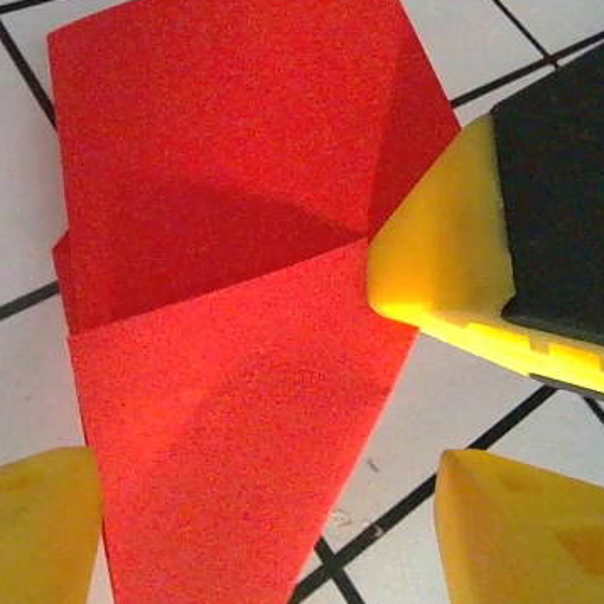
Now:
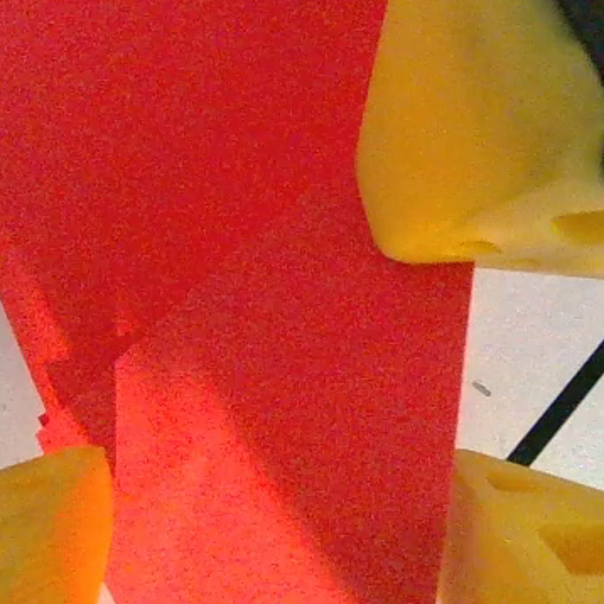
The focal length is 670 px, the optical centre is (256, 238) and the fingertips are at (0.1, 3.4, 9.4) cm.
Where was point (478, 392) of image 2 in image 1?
[369, 467]
